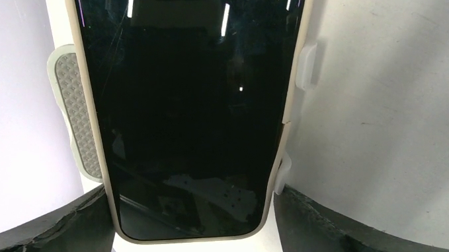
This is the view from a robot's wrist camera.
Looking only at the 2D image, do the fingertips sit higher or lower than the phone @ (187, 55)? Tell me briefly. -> The fingertips are lower in the 2D image.
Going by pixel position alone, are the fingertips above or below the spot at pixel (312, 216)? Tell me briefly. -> The fingertips appear above the spot at pixel (312, 216) in the photo.
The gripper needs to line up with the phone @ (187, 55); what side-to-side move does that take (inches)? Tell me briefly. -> About 0.1 inches to the left.
